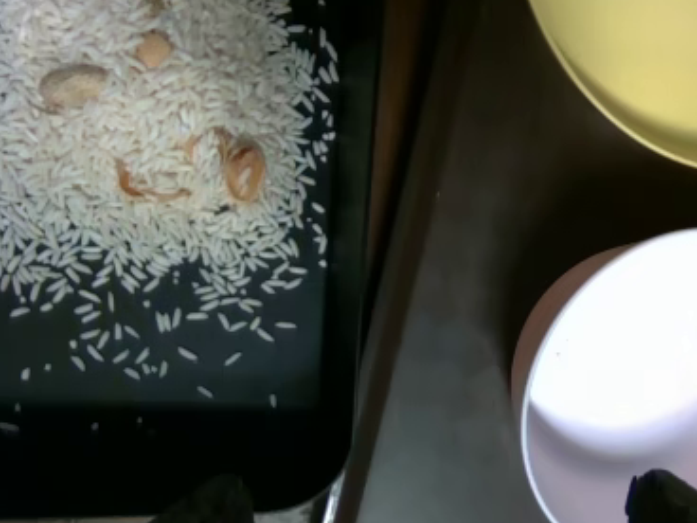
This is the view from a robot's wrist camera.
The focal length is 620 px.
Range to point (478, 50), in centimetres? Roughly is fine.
About 21 centimetres.
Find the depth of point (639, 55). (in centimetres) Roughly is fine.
About 22 centimetres.
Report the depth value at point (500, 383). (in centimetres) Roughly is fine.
About 23 centimetres.
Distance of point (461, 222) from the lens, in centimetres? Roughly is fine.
About 22 centimetres.
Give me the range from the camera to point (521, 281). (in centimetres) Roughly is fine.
About 23 centimetres.
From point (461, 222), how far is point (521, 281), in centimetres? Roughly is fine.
About 3 centimetres.
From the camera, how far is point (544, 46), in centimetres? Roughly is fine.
About 22 centimetres.
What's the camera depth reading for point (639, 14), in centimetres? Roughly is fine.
About 21 centimetres.
